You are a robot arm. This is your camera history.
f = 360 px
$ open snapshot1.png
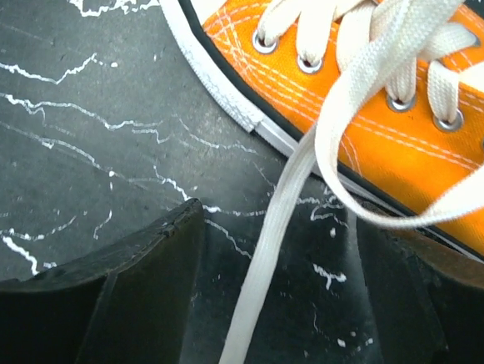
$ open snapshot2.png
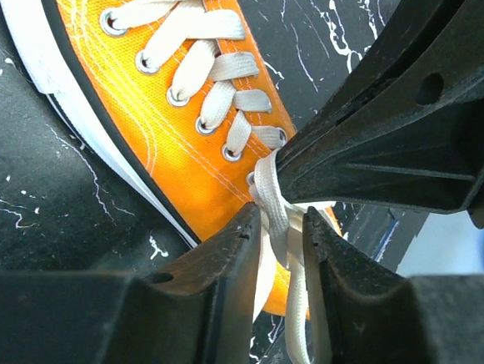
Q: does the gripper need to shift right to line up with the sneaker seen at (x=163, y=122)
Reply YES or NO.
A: NO
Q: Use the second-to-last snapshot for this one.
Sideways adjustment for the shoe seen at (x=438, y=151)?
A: right: 55mm
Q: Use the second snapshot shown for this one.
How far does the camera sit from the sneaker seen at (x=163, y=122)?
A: 144mm
